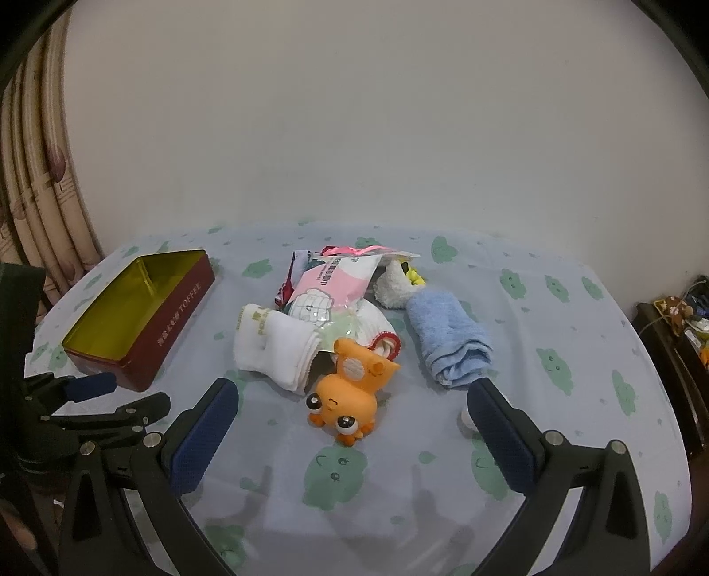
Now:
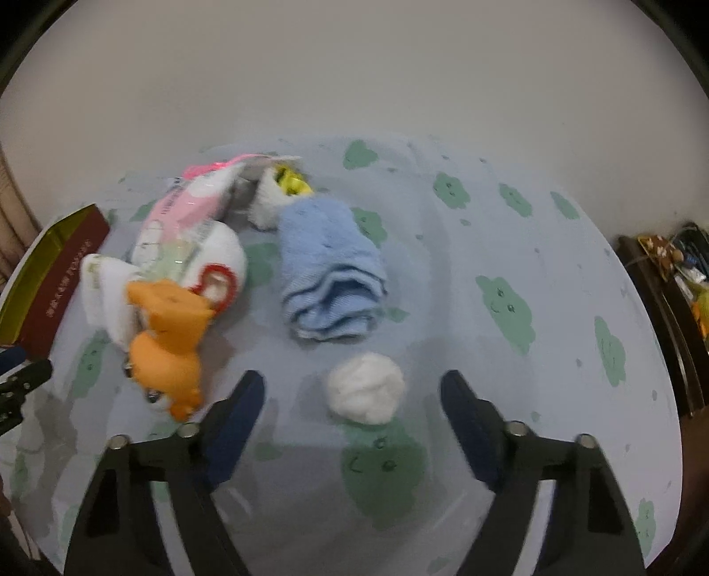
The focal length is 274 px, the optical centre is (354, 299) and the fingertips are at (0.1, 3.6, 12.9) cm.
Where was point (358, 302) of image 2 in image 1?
[479, 363]
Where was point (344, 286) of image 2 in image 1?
[471, 353]
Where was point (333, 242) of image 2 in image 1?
[456, 324]
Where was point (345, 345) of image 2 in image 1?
[464, 391]
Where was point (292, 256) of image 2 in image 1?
[431, 332]
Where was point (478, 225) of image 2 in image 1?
[534, 311]
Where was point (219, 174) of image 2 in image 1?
[366, 262]
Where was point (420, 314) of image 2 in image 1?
[506, 372]
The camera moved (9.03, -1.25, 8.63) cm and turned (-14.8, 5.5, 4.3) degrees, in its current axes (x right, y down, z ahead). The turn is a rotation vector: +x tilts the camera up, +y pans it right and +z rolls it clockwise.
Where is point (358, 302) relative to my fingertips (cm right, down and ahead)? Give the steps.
Same point in image 1: (479, 363)
Lens distortion: too large to triangulate
Estimated depth ~ 15.4 cm
Right of the camera = (x - centre x) * depth / focal length = (358 - 354) * 15.4 / 274 = 0.2 cm
Down from the camera = (y - centre y) * depth / focal length = (302 - 299) * 15.4 / 274 = 0.2 cm
From the fingertips = (right, down, depth) - fingertips = (0.2, 0.2, 15.4) - (0.1, 3.6, 12.9) = (0.1, -3.4, 2.5) cm
Would the fingertips close on that exact spot? no
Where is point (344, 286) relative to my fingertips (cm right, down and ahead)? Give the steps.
Same point in image 1: (471, 353)
Lens distortion: too large to triangulate
Estimated depth ~ 15.4 cm
Right of the camera = (x - centre x) * depth / focal length = (344 - 354) * 15.4 / 274 = -0.6 cm
Down from the camera = (y - centre y) * depth / focal length = (286 - 299) * 15.4 / 274 = -0.7 cm
From the fingertips = (right, down, depth) - fingertips = (-0.6, -0.7, 15.4) - (0.1, 3.6, 12.9) = (-0.7, -4.3, 2.5) cm
Would the fingertips close on that exact spot? no
